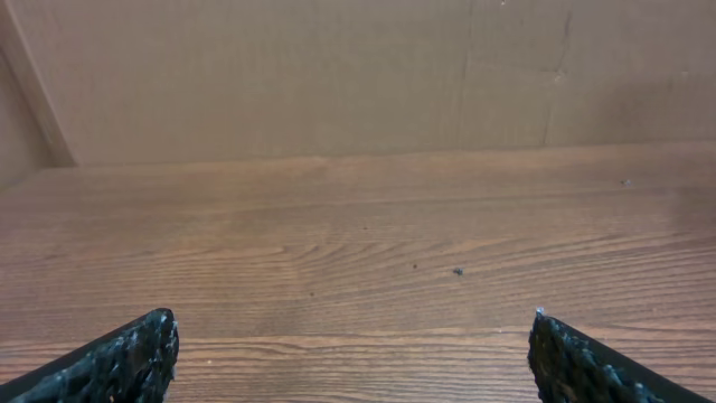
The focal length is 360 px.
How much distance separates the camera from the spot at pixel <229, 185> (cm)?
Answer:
55.0
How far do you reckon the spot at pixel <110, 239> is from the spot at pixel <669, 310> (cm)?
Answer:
58.3
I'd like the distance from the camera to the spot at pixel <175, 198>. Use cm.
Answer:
52.0
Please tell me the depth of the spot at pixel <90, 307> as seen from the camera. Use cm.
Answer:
34.1
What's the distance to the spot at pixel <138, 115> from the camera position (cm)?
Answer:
60.3
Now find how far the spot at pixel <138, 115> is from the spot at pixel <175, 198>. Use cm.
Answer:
19.3
